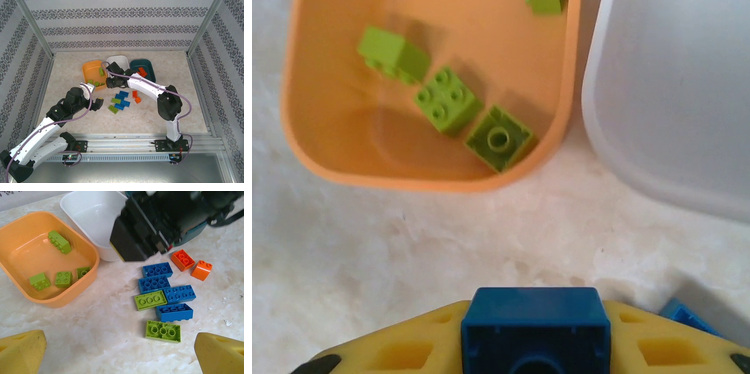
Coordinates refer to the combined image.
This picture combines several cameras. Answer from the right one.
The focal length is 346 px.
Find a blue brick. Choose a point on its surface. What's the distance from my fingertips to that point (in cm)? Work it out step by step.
Where the fingertips would meet: at (534, 318), depth: about 9.3 cm
Blue brick: at (535, 329), depth: about 7.0 cm
Forward = object depth - fingertip depth = 7.0 - 9.3 = -2.3 cm
Right of the fingertips: about 0.0 cm
Down from the fingertips: about -0.7 cm
Total distance = sqrt(forward^2 + right^2 + down^2) = sqrt((-2.3)^2 + 0.0^2 + (-0.7)^2) = 2.4 cm
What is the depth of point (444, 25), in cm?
24.3
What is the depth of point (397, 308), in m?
0.235
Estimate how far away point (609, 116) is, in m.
0.208
